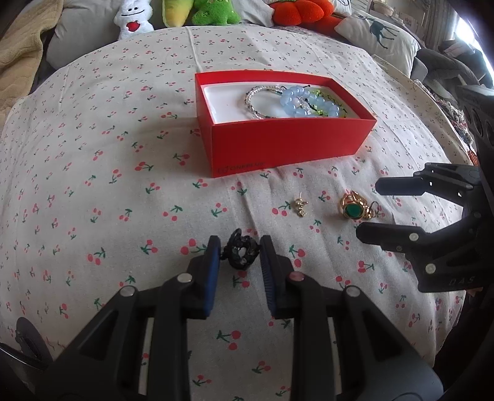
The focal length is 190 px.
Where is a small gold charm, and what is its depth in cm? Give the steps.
Location: (299, 202)
Opposite edges: (299, 194), (305, 215)
Span in the image = √((305 - 299)² + (215 - 194)²) = 22 px
Actual span ≈ 1.9 cm
Depth = focal length · actual span / span in the image = 190 · 1.9 / 22 = 16.4 cm
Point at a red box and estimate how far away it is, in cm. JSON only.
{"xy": [237, 146], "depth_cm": 13.9}
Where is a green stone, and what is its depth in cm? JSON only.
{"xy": [354, 210], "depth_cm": 14.8}
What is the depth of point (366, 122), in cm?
15.3
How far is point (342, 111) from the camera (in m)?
0.18
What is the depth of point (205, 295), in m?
0.07
